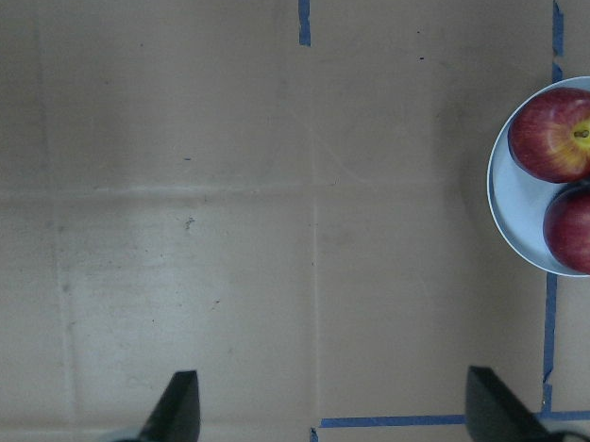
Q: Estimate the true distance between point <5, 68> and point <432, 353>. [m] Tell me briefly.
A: About 0.495 metres, straight-line.
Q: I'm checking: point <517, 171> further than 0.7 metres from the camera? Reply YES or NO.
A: NO
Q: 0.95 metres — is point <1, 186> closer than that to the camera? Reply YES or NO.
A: YES
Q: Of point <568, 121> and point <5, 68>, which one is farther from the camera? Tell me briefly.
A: Point <5, 68> is more distant.
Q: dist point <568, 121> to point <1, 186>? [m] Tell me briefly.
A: That's roughly 0.505 metres.
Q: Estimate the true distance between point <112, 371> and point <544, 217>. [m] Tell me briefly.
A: 0.444 metres
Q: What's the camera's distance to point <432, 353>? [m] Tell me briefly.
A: That's 0.435 metres.
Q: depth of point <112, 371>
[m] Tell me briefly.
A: It's about 0.438 metres away.
